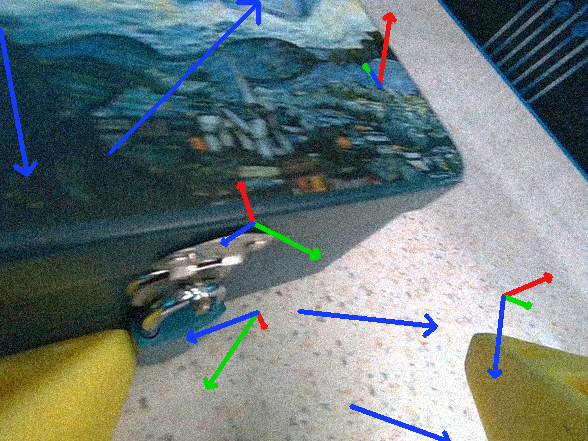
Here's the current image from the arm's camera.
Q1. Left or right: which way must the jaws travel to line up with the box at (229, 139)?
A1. left

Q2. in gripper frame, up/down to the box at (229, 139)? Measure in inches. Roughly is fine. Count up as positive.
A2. 2

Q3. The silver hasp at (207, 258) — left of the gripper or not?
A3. Yes.

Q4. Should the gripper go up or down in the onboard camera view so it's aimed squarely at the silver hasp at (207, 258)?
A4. up

